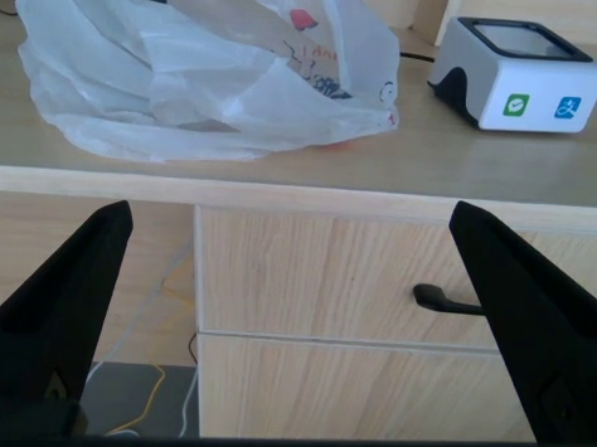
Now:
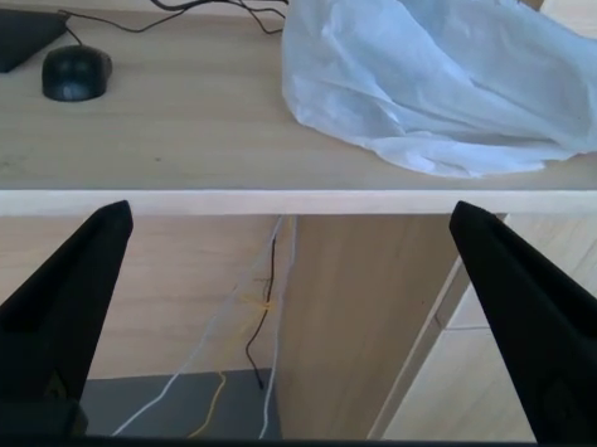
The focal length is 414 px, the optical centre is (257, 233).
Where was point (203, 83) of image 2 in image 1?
[3, 63]
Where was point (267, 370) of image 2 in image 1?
hidden
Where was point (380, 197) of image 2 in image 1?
[23, 173]
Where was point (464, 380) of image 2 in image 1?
[258, 394]
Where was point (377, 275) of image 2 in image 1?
hidden
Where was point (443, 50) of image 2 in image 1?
[90, 22]
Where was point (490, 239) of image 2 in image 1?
on the gripper
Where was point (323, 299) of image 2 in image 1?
hidden
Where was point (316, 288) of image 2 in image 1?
hidden
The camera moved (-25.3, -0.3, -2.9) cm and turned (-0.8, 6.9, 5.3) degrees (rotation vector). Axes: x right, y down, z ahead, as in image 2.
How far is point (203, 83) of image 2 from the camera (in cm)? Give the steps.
Match in image 1: (3, 63)
Lens distortion: small
Without the rotation = (3, 63) rotated by (0.8, -6.9, -5.3) degrees = (-90, 69)
Disparity in x = -90 - 203 = -293 px
Pixels from centre = -90 - 257 = -347 px
Depth = (focal length * move right - pixels from centre * move ahead) / disparity = (414 * (-25.3) - (-347) * (-2.9)) / (-293) = (-10474.2 - 1006.3) / (-293) = -11480.5 / (-293) = 39.2 cm
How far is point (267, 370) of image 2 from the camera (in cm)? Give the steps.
Match in image 1: hidden, so can't triangulate
Depth by eye ≈ 115.6 cm
